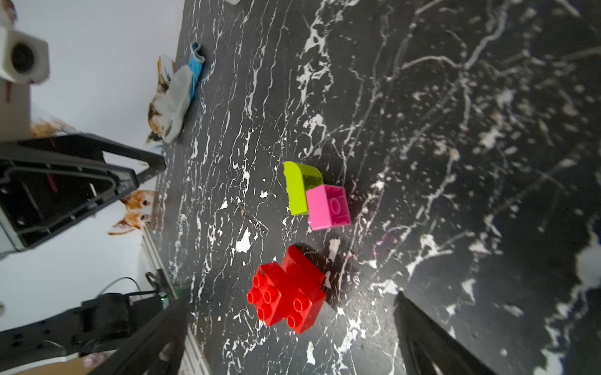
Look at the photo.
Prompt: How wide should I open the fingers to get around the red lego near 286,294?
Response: About 5.9 centimetres

